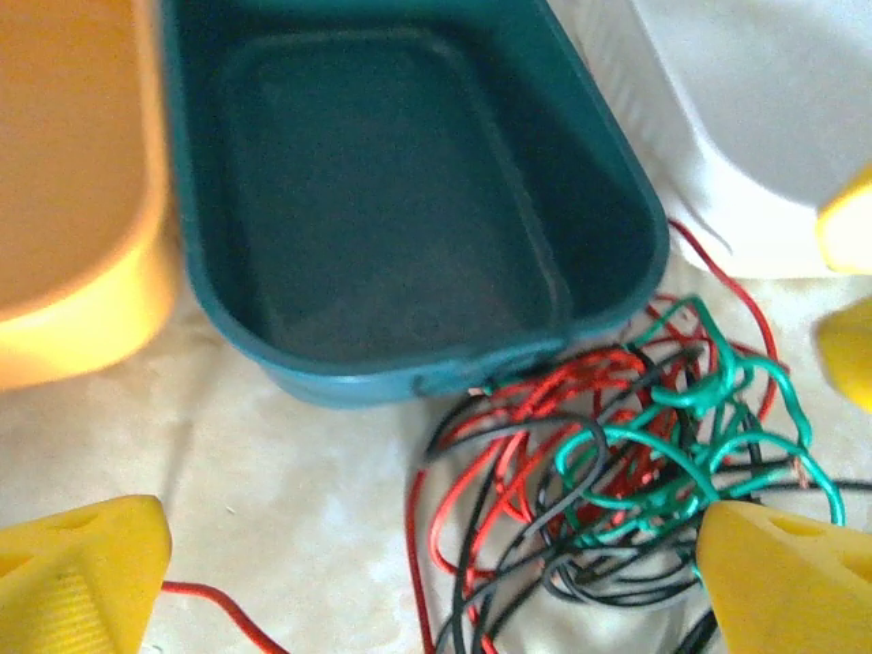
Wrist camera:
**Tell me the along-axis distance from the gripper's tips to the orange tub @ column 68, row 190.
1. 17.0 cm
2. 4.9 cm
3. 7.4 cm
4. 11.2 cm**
1.

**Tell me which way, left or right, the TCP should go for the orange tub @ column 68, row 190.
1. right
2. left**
2.

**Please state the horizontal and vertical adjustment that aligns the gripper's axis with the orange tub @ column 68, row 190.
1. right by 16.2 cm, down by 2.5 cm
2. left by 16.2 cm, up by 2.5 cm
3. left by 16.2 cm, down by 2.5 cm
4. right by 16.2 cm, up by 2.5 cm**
2.

